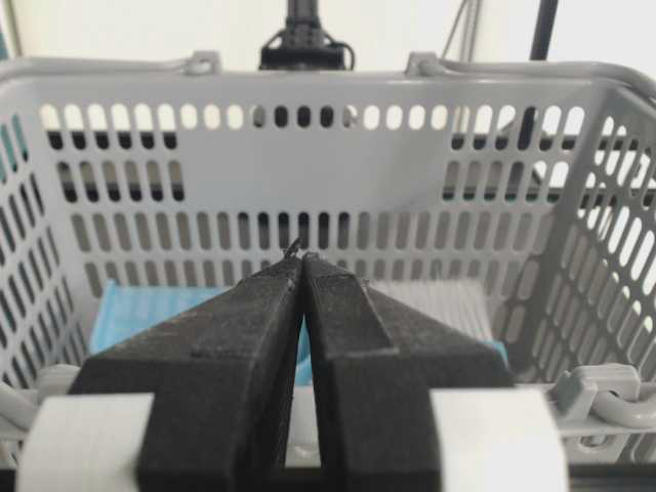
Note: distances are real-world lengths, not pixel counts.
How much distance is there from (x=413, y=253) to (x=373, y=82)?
0.548 feet

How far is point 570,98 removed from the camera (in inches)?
17.98

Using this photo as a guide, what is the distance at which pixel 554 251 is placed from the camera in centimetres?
54.7

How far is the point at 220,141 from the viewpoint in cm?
48.1

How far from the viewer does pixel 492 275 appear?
0.573 m

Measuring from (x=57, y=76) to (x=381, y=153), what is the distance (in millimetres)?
235

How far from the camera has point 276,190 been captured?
0.508 metres

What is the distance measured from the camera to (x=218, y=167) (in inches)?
19.45

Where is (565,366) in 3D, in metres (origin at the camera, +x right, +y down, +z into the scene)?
(0.198, 0.099, 0.516)

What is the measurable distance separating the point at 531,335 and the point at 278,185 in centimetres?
26.7

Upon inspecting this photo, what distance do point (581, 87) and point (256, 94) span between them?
0.224 meters

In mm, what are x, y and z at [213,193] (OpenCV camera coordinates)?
(-79, -38, 507)

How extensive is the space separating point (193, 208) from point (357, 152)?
0.447 ft

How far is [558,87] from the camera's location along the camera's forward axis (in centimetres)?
44.9

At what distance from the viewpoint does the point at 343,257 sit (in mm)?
551

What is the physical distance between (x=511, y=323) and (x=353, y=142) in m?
0.236

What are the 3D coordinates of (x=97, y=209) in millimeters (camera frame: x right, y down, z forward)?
(-174, -26, 520)

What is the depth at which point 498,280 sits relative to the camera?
0.570 m
